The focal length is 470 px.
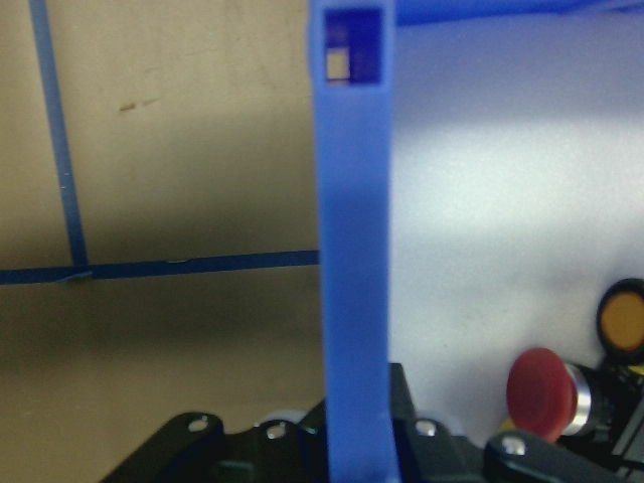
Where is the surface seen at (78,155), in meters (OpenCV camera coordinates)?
(-0.155, -0.054, 0.291)

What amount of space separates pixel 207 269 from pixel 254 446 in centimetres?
21.3

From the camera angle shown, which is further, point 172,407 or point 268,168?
point 172,407

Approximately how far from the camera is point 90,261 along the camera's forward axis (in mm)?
305

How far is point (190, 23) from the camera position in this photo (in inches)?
10.92

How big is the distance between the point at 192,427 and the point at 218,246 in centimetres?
20.1

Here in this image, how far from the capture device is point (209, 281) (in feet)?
1.01

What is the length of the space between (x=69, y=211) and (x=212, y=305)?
0.11 m

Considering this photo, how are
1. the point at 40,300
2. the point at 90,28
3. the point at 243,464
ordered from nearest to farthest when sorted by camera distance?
the point at 243,464 → the point at 90,28 → the point at 40,300

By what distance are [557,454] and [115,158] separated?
0.925 feet

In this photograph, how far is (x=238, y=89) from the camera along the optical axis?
0.28 m

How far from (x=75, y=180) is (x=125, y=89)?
66mm

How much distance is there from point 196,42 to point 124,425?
262 millimetres

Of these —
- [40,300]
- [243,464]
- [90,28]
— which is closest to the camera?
[243,464]

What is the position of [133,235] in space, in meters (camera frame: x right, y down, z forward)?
(-0.125, -0.004, 0.302)

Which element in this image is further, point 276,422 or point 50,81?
point 50,81

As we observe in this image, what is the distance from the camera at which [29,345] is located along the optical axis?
0.32m

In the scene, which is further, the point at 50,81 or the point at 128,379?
the point at 128,379

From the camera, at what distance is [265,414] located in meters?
0.33

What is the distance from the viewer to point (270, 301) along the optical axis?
312mm

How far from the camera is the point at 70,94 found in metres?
0.28

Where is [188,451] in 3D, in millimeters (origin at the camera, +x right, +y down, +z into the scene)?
(-31, 46, 103)

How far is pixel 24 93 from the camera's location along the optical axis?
0.929ft
